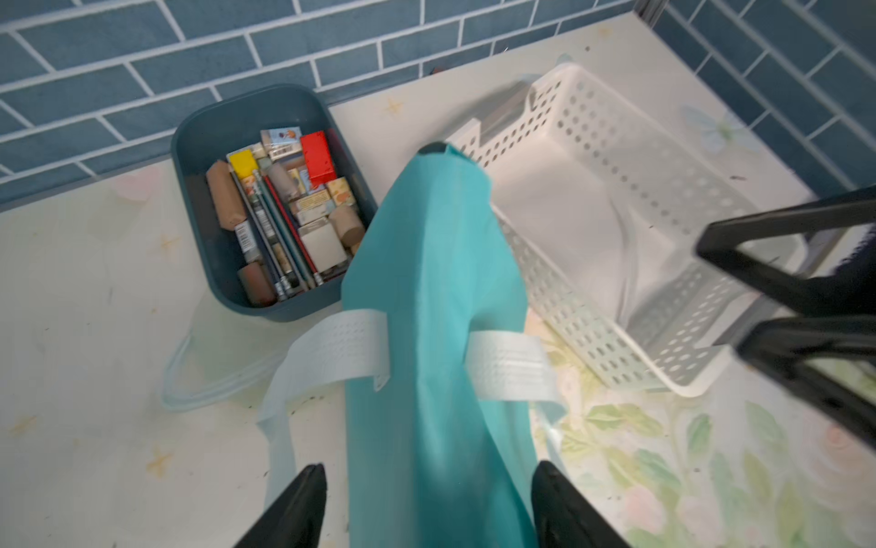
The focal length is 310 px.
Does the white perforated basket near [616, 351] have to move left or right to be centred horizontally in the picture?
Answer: Left
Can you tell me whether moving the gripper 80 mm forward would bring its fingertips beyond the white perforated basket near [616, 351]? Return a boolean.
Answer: False
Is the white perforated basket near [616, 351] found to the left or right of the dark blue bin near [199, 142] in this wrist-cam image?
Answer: Right
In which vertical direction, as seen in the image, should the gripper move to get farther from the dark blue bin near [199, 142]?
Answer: Down
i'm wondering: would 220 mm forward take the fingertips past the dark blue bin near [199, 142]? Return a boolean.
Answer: False
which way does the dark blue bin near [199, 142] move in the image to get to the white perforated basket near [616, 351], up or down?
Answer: Down
